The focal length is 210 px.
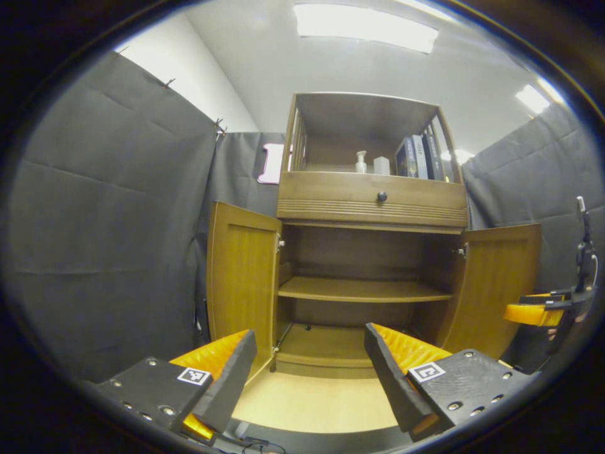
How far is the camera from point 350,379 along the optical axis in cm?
26.7

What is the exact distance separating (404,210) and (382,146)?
0.225m

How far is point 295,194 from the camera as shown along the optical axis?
0.963 feet

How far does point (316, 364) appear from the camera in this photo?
0.279 m

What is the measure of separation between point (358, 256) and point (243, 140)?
492 millimetres

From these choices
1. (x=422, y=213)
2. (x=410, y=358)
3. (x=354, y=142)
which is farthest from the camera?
(x=354, y=142)

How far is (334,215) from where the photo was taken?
0.280 meters

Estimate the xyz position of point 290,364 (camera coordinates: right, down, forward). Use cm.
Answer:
(-2.4, 28.4, 28.6)

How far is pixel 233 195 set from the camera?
1.697 ft

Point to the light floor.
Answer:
[312, 400]

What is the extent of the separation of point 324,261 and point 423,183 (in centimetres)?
27.7

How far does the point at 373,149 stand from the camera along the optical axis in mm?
402

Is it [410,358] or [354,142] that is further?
[354,142]

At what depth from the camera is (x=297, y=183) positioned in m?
0.295

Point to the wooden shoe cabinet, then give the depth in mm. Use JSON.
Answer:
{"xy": [374, 209], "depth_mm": 274}

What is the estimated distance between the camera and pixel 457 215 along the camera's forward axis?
255mm

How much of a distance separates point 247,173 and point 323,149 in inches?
8.85

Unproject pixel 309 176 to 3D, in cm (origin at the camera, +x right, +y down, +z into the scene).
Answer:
(1.1, -8.7, 29.4)

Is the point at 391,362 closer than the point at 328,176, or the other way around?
the point at 391,362
